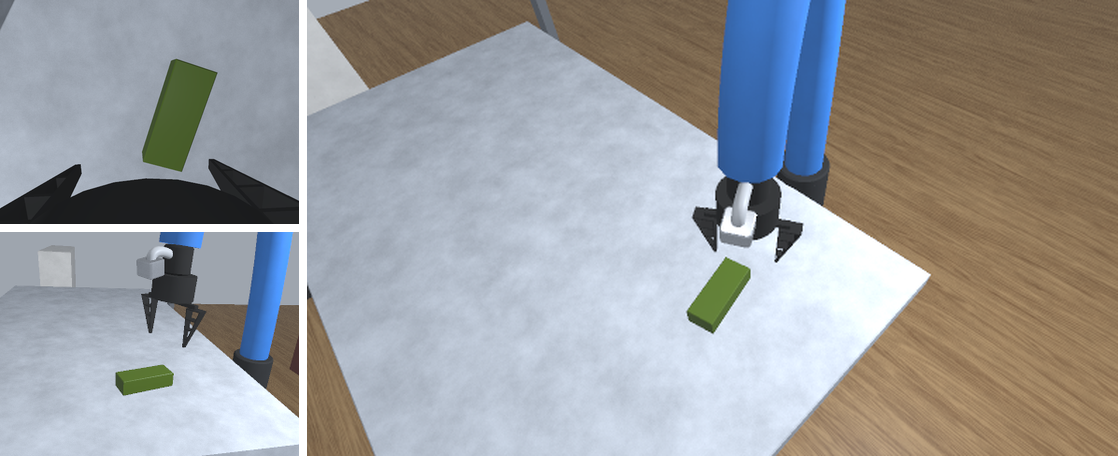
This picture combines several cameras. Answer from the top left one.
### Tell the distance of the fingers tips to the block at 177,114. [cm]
My estimate: 8.3 cm.

